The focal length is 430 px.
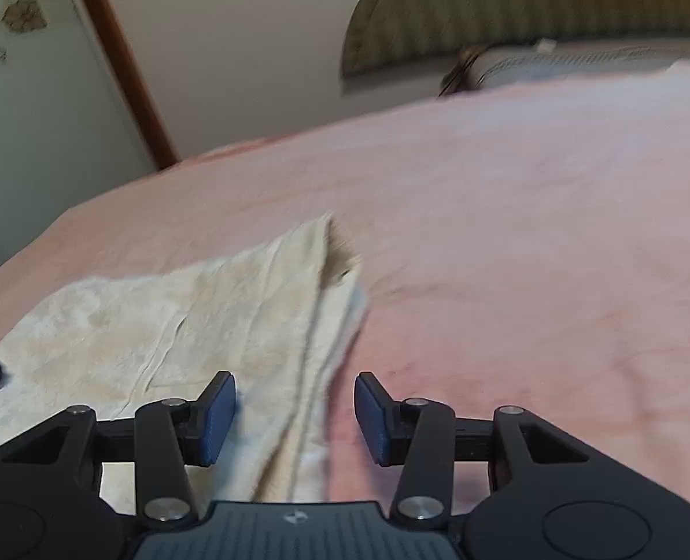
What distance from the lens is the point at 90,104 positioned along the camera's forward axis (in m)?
1.208

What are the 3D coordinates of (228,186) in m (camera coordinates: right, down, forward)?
(-0.142, -0.116, 0.516)

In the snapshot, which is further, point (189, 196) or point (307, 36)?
point (307, 36)

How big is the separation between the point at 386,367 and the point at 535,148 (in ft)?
0.876

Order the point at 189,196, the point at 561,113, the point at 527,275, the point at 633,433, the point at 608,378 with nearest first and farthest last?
the point at 633,433, the point at 608,378, the point at 527,275, the point at 561,113, the point at 189,196

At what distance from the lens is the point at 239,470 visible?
13.1 centimetres

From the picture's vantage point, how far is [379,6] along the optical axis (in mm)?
1083

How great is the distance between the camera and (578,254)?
0.748 feet

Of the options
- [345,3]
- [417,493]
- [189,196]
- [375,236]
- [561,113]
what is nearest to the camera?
[417,493]

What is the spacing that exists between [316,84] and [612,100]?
3.485ft

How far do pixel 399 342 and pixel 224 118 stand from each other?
1.423 metres

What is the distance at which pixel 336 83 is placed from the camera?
1.278m

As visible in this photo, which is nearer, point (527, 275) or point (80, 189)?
point (527, 275)

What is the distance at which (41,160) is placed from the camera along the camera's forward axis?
1014 mm

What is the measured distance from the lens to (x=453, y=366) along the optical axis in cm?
19.5

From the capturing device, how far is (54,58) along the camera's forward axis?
104.6 cm

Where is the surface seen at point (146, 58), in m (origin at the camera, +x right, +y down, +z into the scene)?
(-0.703, -0.820, 1.319)

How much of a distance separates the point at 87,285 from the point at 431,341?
10.05 inches

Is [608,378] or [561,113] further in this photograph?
[561,113]

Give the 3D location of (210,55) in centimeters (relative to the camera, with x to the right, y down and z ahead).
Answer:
(-43.8, -77.0, 128.7)

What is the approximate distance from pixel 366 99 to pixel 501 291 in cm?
120.9

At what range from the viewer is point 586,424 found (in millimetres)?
147

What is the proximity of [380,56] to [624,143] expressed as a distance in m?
1.017
